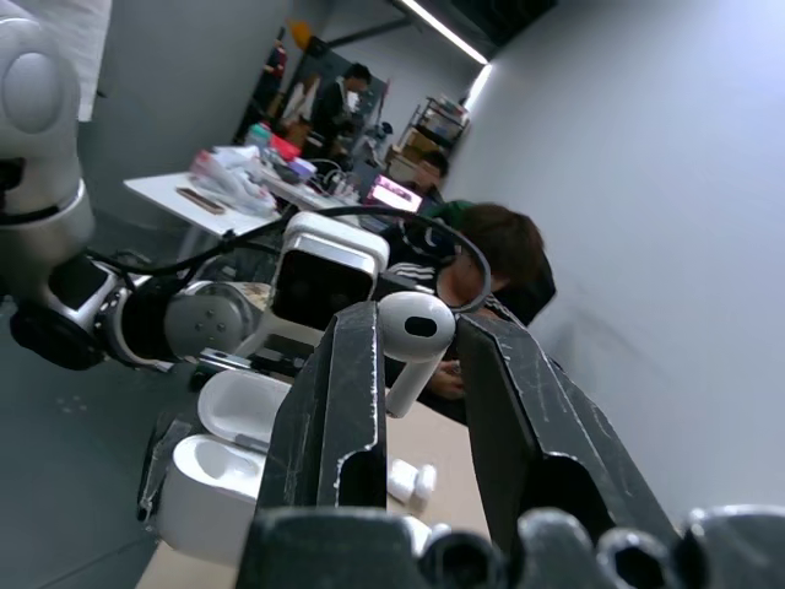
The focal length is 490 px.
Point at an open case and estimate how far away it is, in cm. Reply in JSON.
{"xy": [227, 459], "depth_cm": 13.1}
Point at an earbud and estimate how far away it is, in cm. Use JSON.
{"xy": [412, 336], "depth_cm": 10.2}
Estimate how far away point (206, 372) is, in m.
0.186
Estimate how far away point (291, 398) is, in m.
0.071
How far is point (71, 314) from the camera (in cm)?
31.2
